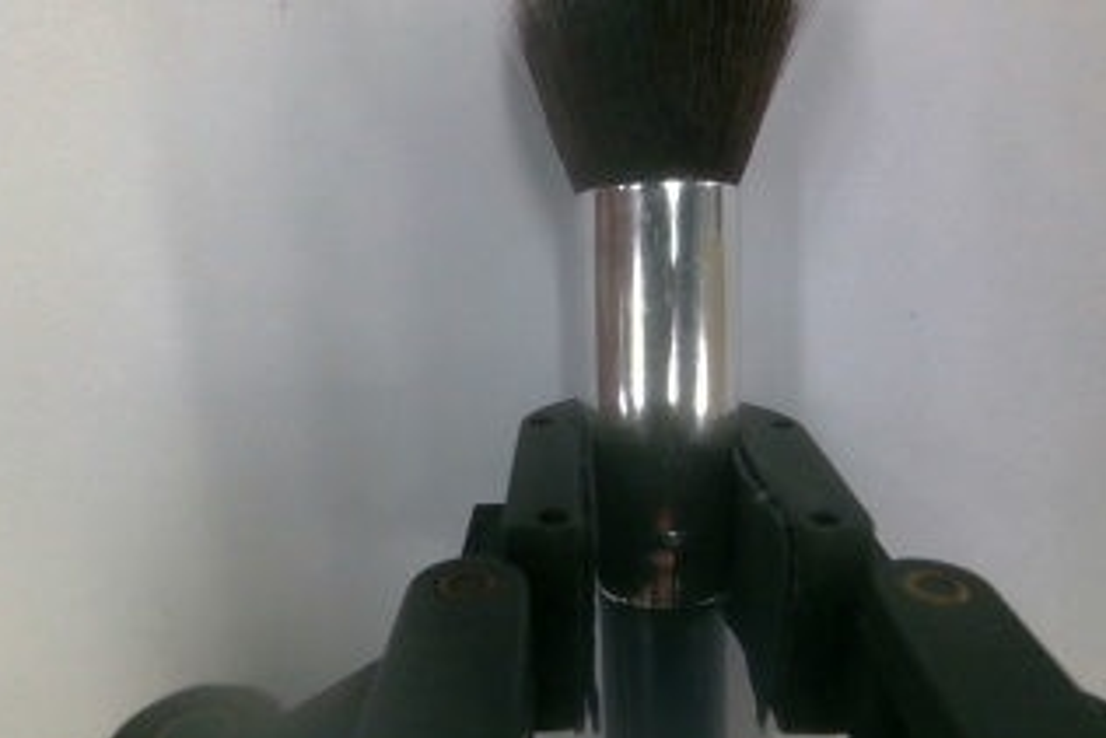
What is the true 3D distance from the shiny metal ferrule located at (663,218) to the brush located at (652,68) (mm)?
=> 14 millimeters
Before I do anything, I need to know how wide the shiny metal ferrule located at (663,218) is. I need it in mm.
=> 15 millimeters
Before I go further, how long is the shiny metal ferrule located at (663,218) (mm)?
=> 43 millimeters
